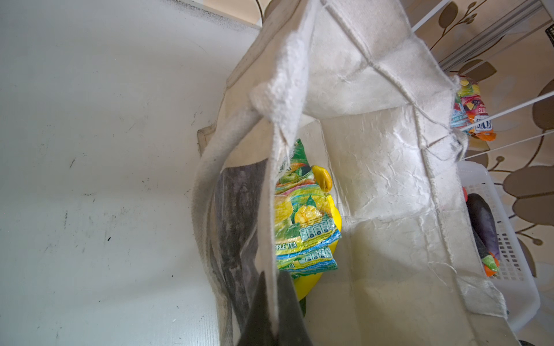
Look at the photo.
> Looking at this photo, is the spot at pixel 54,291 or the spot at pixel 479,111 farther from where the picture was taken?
The spot at pixel 479,111
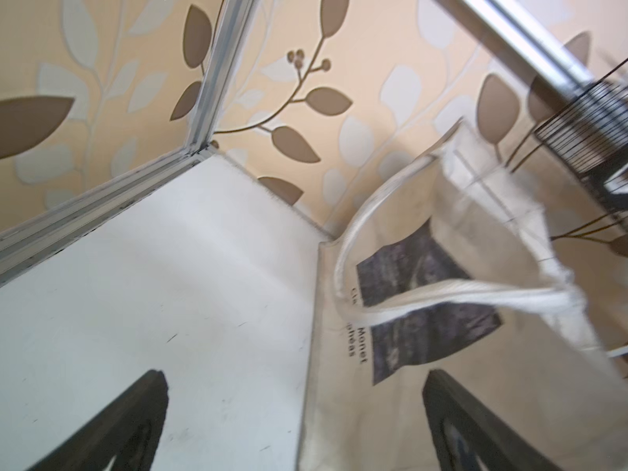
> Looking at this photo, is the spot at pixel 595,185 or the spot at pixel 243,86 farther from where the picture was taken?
The spot at pixel 243,86
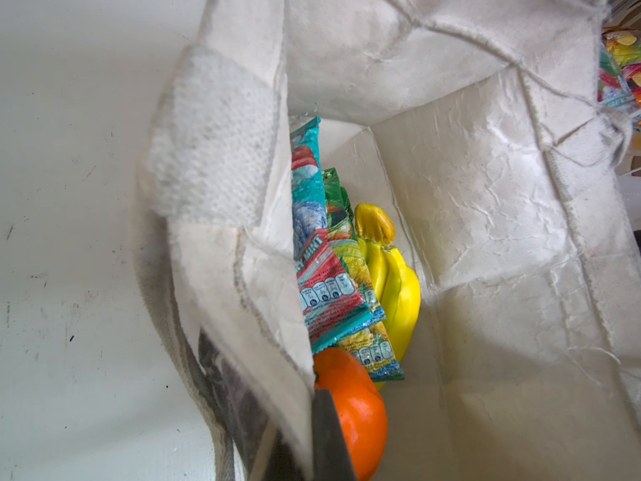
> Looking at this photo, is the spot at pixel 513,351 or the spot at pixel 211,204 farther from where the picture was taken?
The spot at pixel 513,351
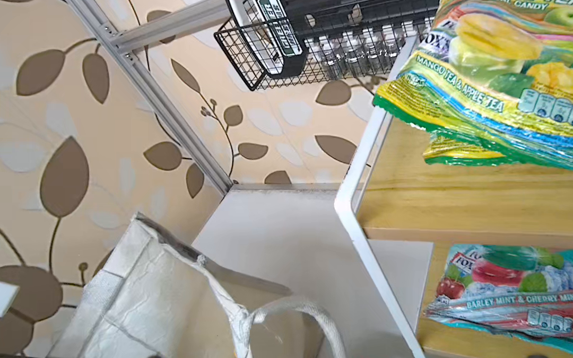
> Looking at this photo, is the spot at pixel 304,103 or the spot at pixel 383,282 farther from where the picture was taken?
The spot at pixel 304,103
